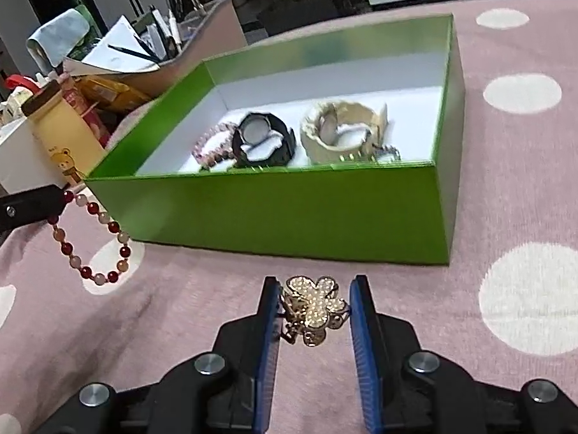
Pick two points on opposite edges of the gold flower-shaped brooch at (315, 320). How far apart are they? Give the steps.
True size ≈ 2.2 cm
Endpoints: (315, 279), (315, 346)
Size in pixels = 346 − 279 = 67 px
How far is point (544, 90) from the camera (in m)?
0.30
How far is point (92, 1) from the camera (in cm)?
259.8
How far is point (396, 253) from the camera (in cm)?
21.4
